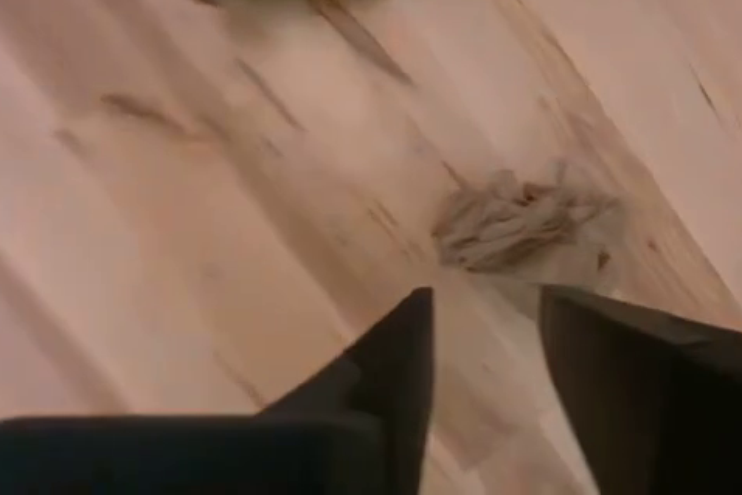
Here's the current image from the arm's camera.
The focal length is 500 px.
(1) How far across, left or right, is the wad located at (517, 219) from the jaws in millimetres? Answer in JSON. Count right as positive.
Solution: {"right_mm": 21}
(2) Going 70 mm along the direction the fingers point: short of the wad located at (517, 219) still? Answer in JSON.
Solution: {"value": true}
